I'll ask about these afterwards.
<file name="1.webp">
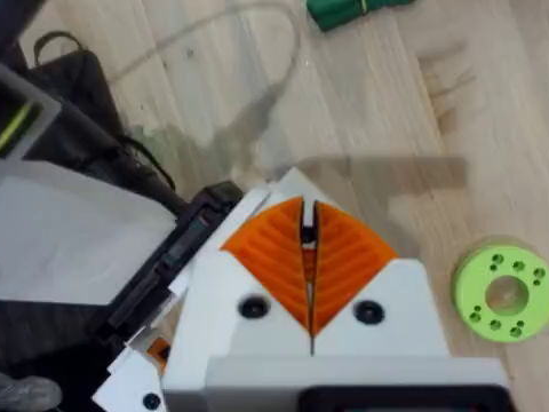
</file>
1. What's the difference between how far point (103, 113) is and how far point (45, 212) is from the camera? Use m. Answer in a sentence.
The range offset of point (103, 113) beyond point (45, 212) is 0.249m.
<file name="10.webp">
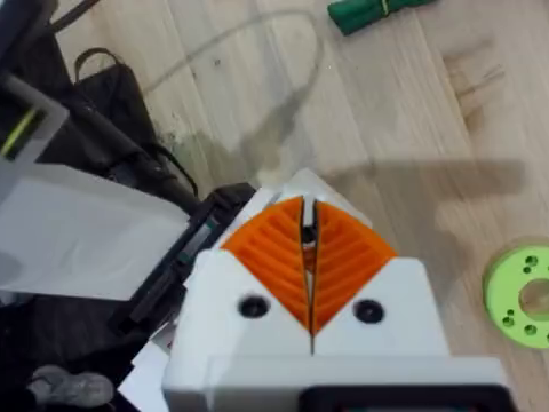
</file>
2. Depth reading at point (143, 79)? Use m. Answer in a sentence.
From where the picture was taken, point (143, 79) is about 0.440m away.
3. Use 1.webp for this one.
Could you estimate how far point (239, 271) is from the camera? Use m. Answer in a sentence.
The z-distance from the camera to point (239, 271) is 0.131m.
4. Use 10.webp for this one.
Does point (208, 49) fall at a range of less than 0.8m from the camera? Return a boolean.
True
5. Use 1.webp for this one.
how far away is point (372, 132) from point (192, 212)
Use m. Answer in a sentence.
The Euclidean distance from point (192, 212) to point (372, 132) measures 0.232m.
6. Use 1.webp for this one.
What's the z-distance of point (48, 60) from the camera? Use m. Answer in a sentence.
The camera sees point (48, 60) at a depth of 0.423m.
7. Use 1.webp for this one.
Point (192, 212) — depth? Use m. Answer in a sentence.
The distance from the camera to point (192, 212) is 0.213m.
